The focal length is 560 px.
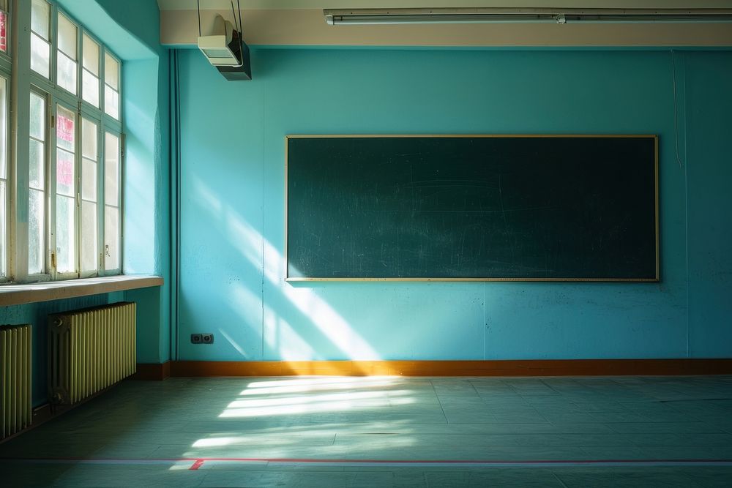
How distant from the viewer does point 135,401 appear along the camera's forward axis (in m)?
4.80

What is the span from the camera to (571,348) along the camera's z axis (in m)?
5.79

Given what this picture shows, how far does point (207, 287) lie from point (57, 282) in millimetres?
1689

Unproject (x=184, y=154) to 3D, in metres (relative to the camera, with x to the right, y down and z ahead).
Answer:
(-1.90, -0.93, 5.89)

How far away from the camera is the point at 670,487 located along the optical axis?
9.84 feet

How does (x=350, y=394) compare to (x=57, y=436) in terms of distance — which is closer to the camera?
(x=57, y=436)

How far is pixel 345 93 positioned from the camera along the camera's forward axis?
19.2 ft

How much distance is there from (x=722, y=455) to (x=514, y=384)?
82.0 inches

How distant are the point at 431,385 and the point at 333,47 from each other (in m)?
3.51

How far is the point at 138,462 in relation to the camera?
3377 mm

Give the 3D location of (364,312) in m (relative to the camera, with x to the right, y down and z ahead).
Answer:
(-0.02, 0.71, 5.79)

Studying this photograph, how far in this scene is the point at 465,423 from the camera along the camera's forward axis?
13.6 feet

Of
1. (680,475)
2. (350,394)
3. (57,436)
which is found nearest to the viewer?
(680,475)

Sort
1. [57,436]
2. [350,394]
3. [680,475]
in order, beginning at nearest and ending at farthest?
[680,475], [57,436], [350,394]

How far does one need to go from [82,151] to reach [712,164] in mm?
6156

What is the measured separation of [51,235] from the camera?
435 cm

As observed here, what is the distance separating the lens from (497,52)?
588cm

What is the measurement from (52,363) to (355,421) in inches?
90.0

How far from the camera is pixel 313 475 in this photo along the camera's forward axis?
3.16 metres

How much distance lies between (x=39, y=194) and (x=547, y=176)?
4.59 metres

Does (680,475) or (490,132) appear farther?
(490,132)

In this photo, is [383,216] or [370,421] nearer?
[370,421]

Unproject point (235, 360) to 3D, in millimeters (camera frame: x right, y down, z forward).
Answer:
(-1342, 1195, 5797)
